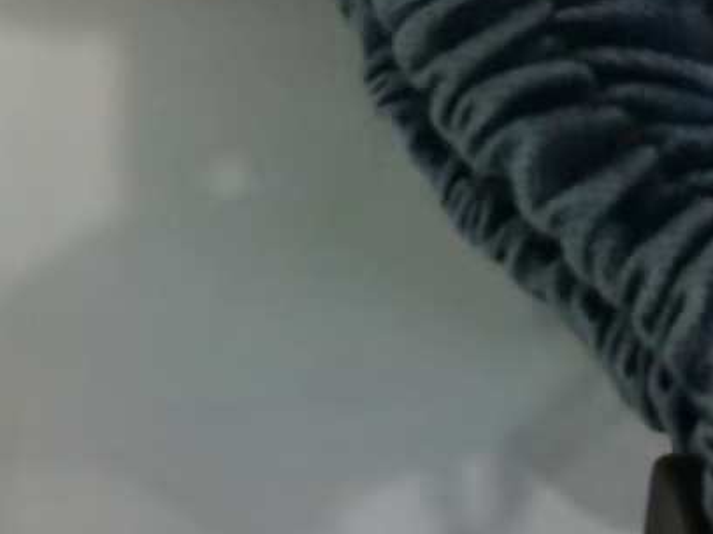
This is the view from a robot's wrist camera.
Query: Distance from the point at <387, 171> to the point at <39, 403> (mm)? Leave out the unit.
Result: 97
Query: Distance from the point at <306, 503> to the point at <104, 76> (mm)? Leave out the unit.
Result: 114
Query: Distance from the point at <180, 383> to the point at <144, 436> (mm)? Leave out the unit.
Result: 15
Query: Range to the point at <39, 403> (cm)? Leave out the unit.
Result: 25.0
